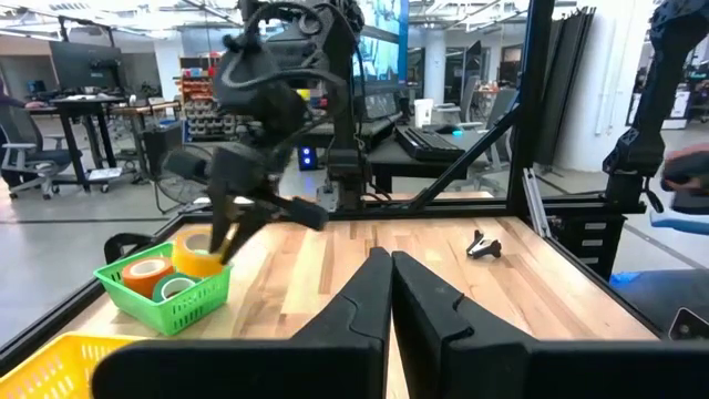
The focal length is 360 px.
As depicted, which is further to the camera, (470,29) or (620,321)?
(470,29)

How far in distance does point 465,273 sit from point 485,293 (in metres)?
0.05

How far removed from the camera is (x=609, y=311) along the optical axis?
1.495ft

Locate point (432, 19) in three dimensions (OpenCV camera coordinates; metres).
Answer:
(0.830, -2.030, 3.947)

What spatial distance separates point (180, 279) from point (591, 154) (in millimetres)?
4321

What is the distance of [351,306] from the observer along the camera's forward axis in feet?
0.23

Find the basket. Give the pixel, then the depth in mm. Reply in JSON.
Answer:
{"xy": [166, 299], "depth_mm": 446}

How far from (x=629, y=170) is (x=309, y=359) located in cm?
91.6

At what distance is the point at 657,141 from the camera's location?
0.70m

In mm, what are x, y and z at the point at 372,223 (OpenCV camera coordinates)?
(31, 42, 726)

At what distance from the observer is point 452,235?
0.67 metres

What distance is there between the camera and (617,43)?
3.39m

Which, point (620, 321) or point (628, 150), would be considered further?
point (628, 150)

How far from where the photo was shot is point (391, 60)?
1.17 meters

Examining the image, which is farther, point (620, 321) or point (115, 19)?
point (115, 19)

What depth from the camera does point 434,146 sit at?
93.6cm

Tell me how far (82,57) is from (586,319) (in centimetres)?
438.8

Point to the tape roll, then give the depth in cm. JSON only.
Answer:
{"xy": [199, 257], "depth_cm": 44.0}

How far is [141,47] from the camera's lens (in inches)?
164.27

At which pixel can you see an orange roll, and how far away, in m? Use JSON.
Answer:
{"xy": [146, 275], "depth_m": 0.462}
